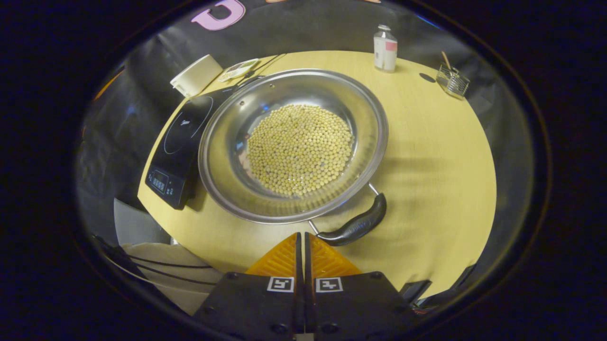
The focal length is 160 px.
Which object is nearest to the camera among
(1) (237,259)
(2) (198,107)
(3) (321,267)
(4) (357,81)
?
(3) (321,267)

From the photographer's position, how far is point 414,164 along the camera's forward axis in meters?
0.195

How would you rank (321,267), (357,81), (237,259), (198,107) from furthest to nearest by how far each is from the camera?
1. (198,107)
2. (237,259)
3. (357,81)
4. (321,267)

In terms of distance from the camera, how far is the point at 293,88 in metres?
0.229

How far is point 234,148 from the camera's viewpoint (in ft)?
0.783

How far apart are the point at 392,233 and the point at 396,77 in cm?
41.1

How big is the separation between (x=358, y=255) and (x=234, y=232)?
7.79 inches

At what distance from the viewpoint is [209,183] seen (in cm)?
17.4

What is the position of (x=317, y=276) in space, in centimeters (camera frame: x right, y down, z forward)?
(0.8, 7.2, 7.5)

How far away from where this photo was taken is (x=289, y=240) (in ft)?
0.411

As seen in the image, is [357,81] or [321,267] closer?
[321,267]

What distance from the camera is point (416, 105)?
8.96 inches

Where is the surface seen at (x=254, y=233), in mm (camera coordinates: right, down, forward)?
(-78, 105, 212)

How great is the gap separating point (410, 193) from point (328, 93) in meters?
0.222

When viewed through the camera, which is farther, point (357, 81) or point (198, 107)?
point (198, 107)

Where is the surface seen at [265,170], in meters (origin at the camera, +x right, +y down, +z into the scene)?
(-0.060, -0.007, 0.231)

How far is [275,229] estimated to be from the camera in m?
0.209

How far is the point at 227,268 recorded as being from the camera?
0.647 ft

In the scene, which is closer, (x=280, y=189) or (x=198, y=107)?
(x=280, y=189)

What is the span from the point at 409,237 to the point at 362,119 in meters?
0.206

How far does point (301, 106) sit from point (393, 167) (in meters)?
0.195

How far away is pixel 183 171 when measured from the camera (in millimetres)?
213

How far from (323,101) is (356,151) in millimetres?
118
